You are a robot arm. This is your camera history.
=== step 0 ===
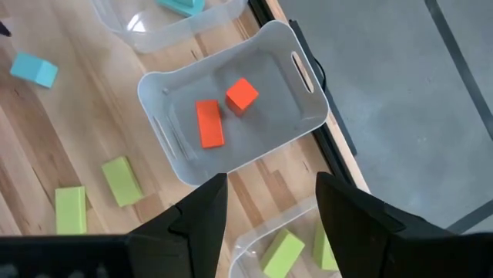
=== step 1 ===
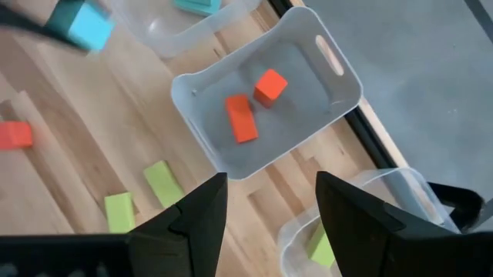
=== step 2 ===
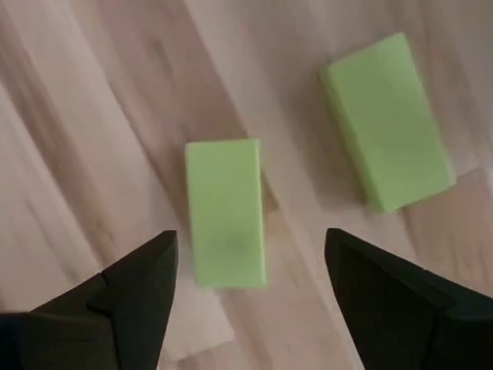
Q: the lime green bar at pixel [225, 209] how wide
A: About 3.1 centimetres, judging by the image.
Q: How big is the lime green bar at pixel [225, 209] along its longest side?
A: It's 6.2 centimetres long.
